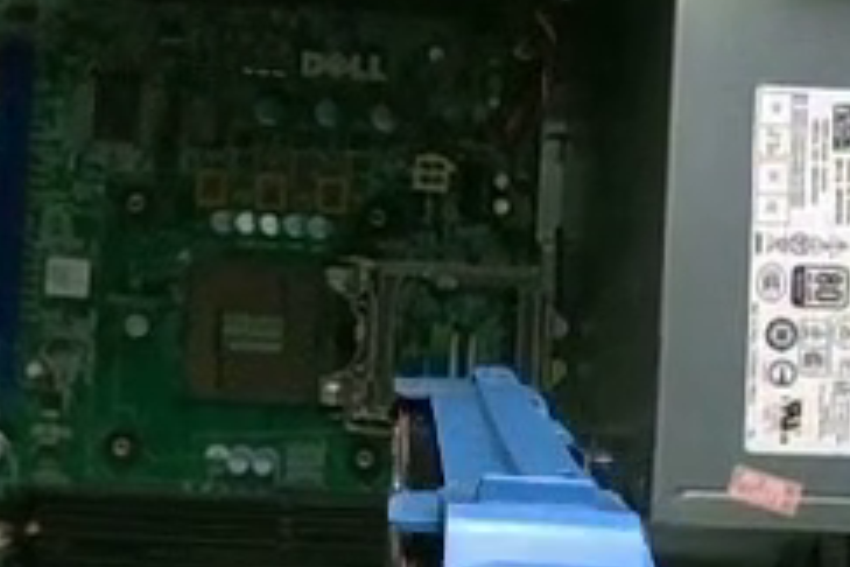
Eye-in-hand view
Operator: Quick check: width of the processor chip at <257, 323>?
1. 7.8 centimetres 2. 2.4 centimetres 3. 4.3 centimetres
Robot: 3.
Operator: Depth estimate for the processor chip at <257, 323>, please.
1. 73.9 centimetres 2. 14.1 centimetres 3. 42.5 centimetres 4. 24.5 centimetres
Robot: 3.
